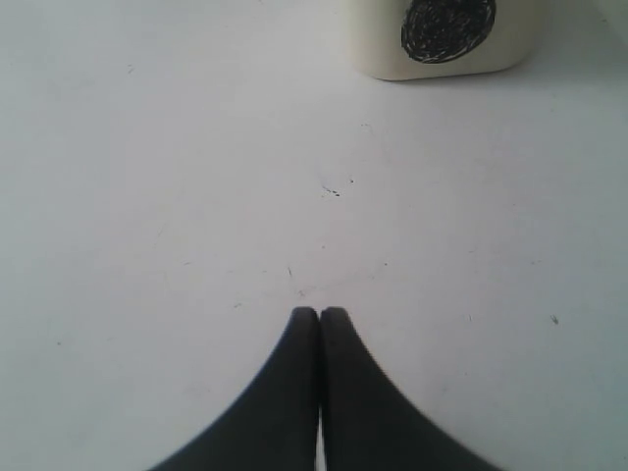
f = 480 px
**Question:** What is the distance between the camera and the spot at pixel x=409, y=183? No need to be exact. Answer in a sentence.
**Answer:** The image puts the spot at pixel x=409, y=183 at a depth of 33 cm.

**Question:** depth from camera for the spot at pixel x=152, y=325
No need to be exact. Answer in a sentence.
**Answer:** From the viewpoint of this photo, the spot at pixel x=152, y=325 is 26 cm away.

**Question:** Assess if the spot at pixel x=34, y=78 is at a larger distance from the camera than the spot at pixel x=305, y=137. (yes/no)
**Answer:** Yes

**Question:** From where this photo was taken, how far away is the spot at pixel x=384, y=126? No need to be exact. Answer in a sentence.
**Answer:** From the lens, the spot at pixel x=384, y=126 is about 37 cm away.

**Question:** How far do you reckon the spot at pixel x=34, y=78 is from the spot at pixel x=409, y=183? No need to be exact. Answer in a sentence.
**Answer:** The spot at pixel x=34, y=78 and the spot at pixel x=409, y=183 are 37 cm apart.

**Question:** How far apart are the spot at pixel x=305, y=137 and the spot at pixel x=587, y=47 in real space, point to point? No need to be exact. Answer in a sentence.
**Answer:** Going straight from the spot at pixel x=305, y=137 to the spot at pixel x=587, y=47 covers 27 cm.

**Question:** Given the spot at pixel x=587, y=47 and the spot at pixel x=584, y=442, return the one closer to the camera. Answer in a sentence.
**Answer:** Weighing the spot at pixel x=587, y=47 against the spot at pixel x=584, y=442 for camera distance, the nearer is the spot at pixel x=584, y=442.

